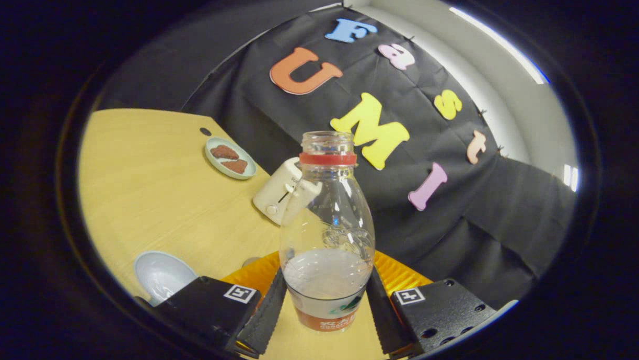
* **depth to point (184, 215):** 227 millimetres
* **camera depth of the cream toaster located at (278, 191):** 404 millimetres
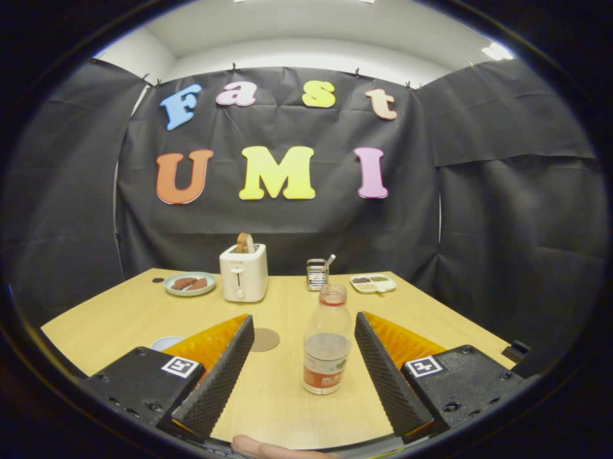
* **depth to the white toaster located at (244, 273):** 539 millimetres
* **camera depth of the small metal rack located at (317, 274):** 679 millimetres
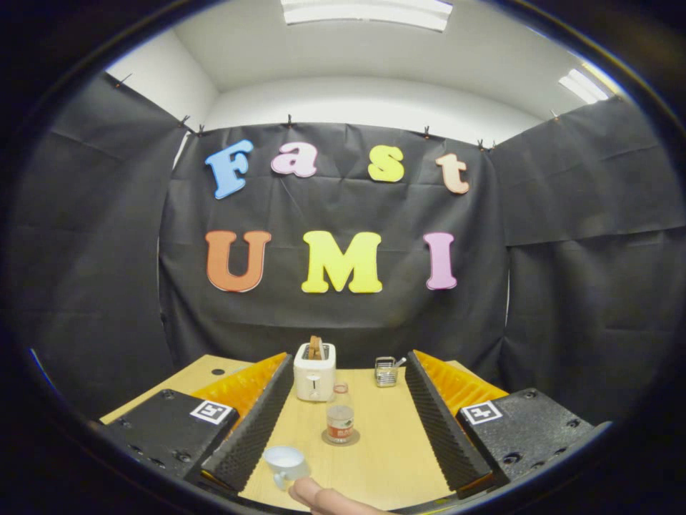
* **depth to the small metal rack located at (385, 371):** 699 millimetres
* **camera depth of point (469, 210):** 1072 millimetres
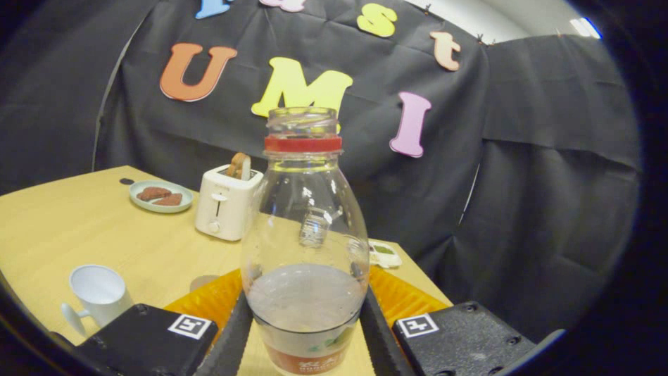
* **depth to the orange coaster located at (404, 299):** 93 millimetres
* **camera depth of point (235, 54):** 718 millimetres
